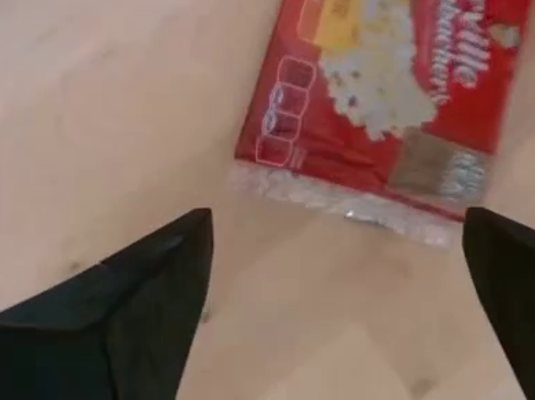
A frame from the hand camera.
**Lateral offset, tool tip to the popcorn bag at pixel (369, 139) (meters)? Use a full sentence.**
The off-center distance of the popcorn bag at pixel (369, 139) from the gripper centerline is 0.015 m to the right.

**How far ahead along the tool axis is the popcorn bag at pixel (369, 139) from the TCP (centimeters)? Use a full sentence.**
The popcorn bag at pixel (369, 139) lies ahead of the gripper tips, along the gripper axis, by 6.8 cm.

